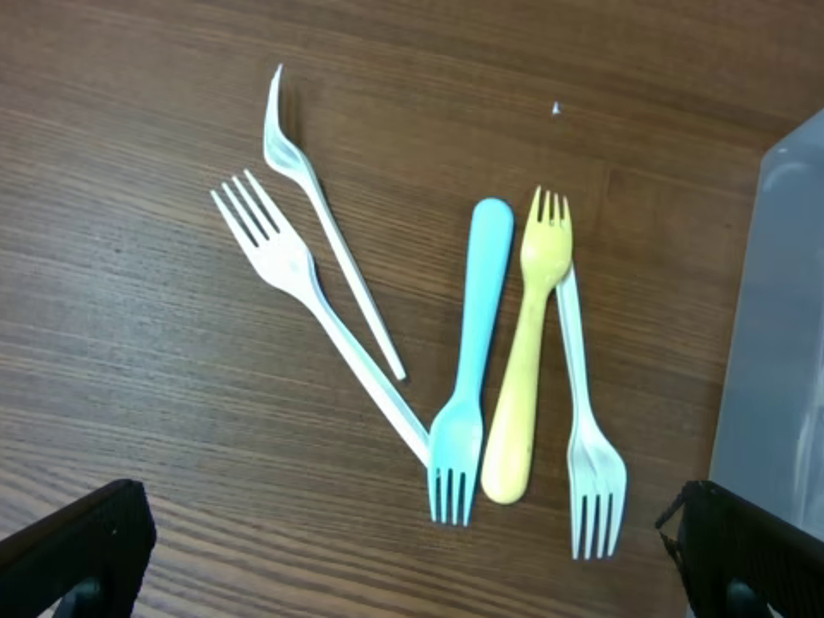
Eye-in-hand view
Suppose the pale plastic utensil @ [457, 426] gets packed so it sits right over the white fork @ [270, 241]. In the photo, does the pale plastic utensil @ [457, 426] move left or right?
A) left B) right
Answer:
A)
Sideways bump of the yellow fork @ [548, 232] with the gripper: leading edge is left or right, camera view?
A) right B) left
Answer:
A)
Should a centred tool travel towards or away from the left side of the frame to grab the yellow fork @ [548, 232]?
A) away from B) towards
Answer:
A)
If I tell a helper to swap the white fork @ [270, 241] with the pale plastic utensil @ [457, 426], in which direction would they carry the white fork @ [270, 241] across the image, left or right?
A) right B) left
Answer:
A)
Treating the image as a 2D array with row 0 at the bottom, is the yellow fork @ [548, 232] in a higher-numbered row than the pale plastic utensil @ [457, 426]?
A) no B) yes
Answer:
B)
